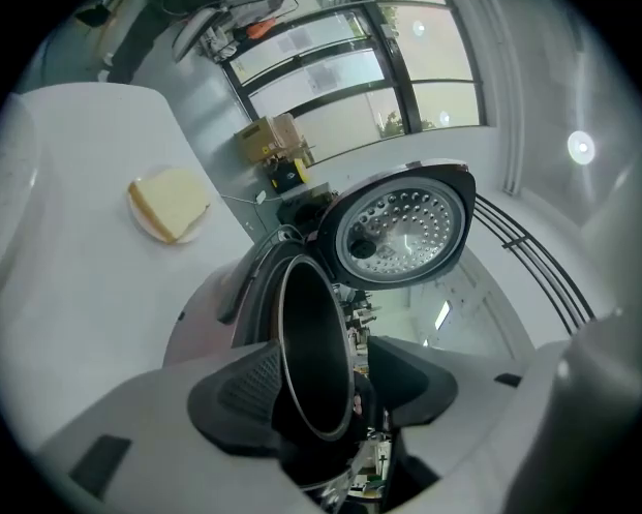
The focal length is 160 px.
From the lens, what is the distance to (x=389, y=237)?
263 mm

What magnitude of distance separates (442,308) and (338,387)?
3.33 m

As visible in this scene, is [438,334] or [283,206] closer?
[283,206]

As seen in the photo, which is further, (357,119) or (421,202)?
(357,119)

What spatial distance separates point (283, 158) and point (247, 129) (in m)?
0.82

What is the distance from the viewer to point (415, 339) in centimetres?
497.4

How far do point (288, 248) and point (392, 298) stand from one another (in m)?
5.58

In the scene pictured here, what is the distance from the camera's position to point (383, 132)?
2.26 m

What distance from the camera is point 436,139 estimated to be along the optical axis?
6.625ft

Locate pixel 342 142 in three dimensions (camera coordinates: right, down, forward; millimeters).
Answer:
(379, -2059, 2417)

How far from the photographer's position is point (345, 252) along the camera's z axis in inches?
11.10

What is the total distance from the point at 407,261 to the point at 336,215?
0.612 feet

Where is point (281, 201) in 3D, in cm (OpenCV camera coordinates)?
(-67.5, -96.1, 255.9)

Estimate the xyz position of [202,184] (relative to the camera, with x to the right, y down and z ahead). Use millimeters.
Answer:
(-252, -155, 269)

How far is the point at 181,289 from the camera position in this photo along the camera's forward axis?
195mm

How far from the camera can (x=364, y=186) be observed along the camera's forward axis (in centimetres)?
19.0

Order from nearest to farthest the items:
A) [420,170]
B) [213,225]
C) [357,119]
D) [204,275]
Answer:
[420,170], [204,275], [213,225], [357,119]

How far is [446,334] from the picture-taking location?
2948mm

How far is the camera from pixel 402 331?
536.3cm

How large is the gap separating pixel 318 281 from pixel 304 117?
310.1cm

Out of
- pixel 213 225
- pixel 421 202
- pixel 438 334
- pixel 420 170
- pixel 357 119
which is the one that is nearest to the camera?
pixel 420 170

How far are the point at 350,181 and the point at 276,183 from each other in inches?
52.25
